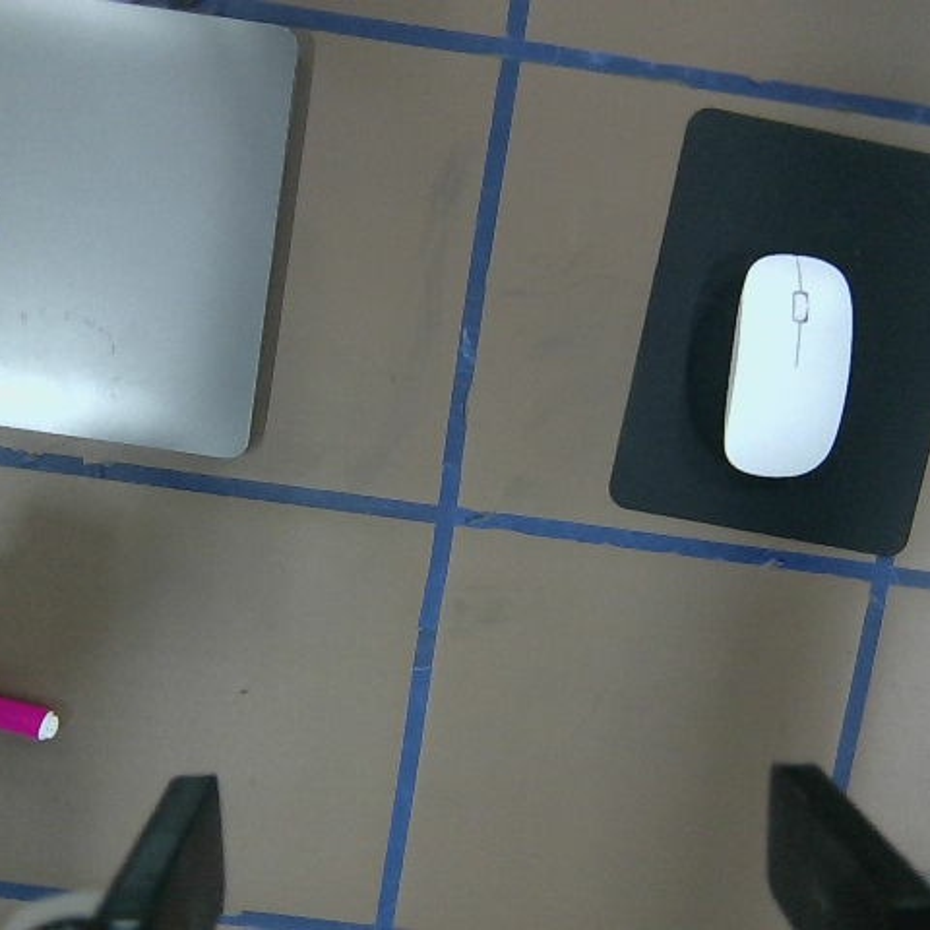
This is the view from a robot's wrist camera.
how far is the white mouse from the camera along each axis (x right, y down, z forward)? give three numbers in m.
(0.180, -0.071, 0.442)
